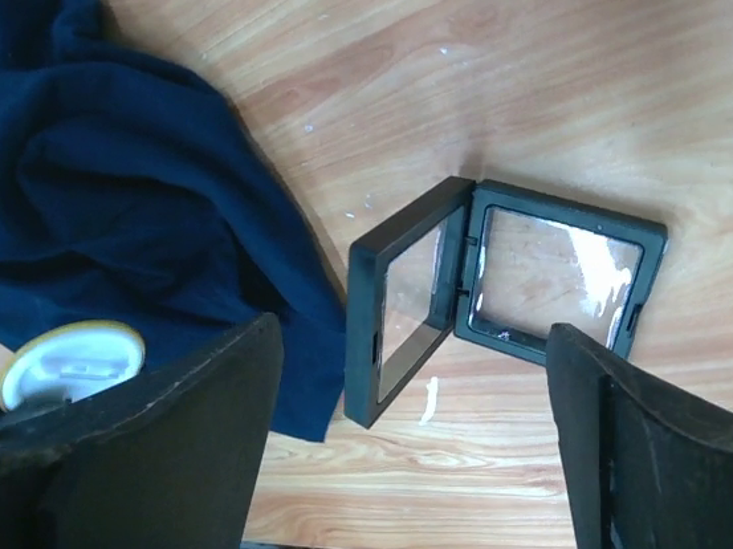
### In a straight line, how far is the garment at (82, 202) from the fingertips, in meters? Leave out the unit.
0.153

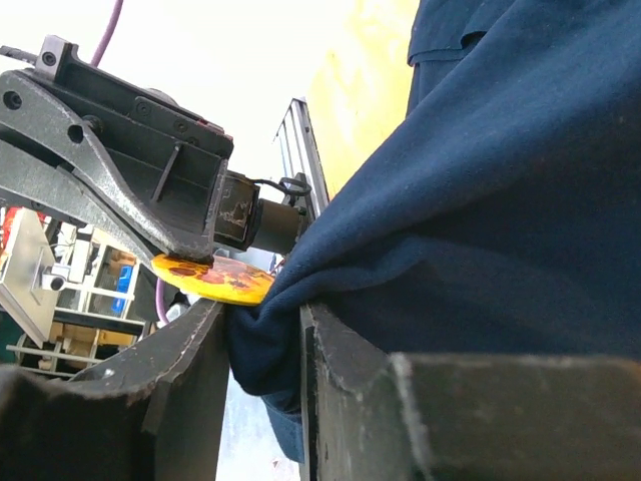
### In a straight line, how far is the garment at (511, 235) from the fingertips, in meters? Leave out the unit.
0.089

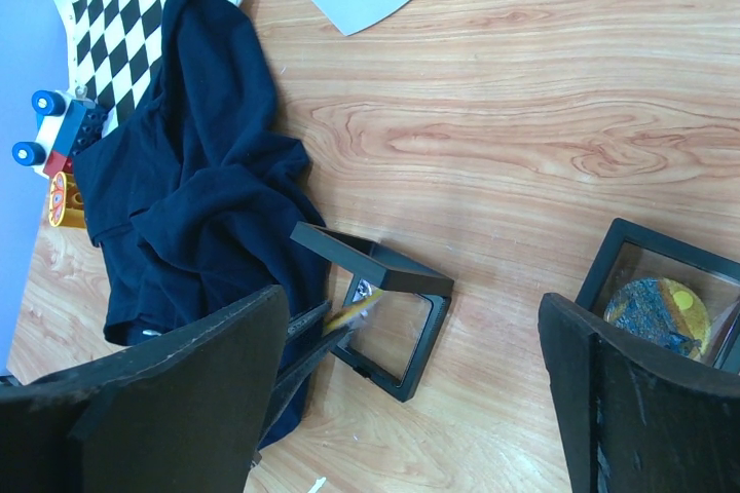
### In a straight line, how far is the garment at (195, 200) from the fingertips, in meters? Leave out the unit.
0.185

